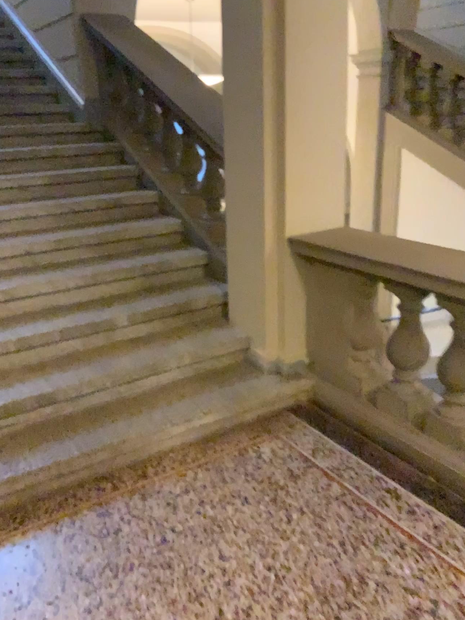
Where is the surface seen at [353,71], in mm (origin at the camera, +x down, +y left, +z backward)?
(-1122, -571, -2747)

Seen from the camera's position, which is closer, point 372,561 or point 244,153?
point 372,561

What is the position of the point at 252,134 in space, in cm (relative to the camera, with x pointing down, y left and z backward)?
(-83, -10, -276)

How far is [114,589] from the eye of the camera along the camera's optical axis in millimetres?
1897

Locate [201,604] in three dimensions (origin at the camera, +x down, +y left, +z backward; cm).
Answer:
(92, 10, -183)

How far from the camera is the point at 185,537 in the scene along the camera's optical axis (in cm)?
212

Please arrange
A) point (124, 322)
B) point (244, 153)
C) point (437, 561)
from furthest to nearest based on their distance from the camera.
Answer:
point (124, 322) → point (244, 153) → point (437, 561)

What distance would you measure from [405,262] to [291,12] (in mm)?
1174

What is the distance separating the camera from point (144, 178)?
4225mm

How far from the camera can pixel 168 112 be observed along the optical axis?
399cm

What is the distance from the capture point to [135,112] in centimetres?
452

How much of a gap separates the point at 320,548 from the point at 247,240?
5.05ft

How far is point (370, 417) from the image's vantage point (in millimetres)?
2680

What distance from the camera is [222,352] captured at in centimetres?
303

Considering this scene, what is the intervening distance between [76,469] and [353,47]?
7.35 ft

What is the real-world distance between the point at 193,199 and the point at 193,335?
3.69 feet

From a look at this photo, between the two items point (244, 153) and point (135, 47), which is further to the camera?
point (135, 47)

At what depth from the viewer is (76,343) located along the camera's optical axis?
2.94m

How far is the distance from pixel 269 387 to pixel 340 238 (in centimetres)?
81

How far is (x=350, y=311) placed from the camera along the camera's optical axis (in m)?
2.70

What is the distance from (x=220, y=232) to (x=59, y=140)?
6.01ft

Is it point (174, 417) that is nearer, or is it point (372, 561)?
point (372, 561)

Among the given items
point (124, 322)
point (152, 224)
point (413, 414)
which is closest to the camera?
point (413, 414)
